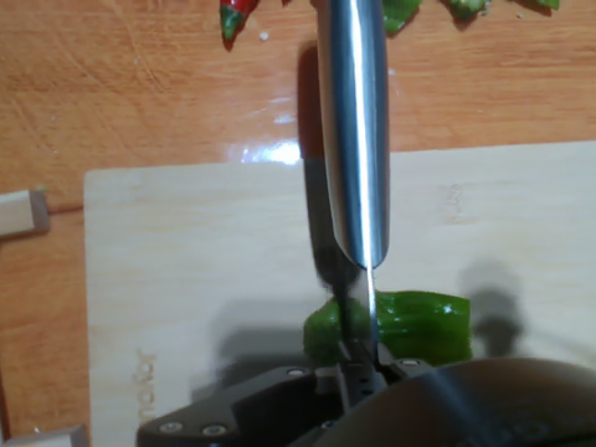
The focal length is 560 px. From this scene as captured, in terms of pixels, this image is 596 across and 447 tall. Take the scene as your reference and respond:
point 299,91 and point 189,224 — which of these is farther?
point 299,91

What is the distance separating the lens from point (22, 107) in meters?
0.28

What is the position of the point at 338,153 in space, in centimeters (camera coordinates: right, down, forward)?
(1.3, -2.2, 18.0)

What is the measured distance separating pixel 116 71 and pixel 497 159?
0.20 meters

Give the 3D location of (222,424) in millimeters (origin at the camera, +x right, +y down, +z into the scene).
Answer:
(-14, 38, 107)

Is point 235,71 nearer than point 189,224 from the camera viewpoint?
No

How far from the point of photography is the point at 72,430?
264mm

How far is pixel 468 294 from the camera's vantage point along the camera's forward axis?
0.883 feet

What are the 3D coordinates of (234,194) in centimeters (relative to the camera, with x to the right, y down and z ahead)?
(-3.1, -1.4, 26.8)

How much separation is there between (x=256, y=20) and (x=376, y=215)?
0.16 meters

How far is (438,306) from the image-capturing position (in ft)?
0.76

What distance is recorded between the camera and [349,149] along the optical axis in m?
0.18

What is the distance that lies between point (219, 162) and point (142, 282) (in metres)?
0.07

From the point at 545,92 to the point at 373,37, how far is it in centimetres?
15.6

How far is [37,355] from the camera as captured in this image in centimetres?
27.3

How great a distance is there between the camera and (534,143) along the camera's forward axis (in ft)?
0.96

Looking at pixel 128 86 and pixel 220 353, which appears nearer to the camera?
pixel 220 353

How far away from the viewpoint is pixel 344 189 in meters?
0.18

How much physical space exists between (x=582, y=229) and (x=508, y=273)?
0.136 ft

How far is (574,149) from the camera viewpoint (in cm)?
27.8

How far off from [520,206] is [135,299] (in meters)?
0.19
